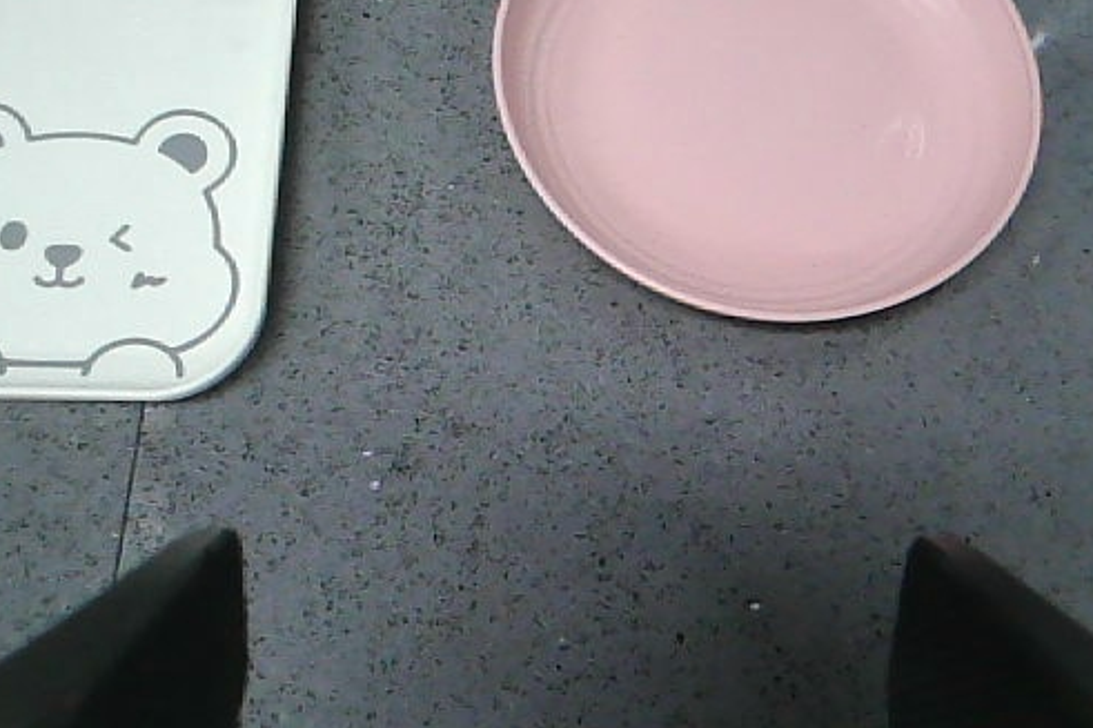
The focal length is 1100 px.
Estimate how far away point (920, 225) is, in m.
0.398
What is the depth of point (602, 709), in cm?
34.4
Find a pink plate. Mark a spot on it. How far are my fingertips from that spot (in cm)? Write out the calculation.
Where the fingertips would meet: pixel (581, 617), depth: about 12.0 cm
Pink plate: pixel (766, 79), depth: about 42.6 cm
Ahead = object depth - fingertip depth = 42.6 - 12.0 = 30.6 cm
Right of the fingertips: about 7.2 cm
Down from the fingertips: about -13.2 cm
Total distance = sqrt(ahead^2 + right^2 + down^2) = sqrt(30.6^2 + 7.2^2 + (-13.2)^2) = 34.1 cm
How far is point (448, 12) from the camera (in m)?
0.433
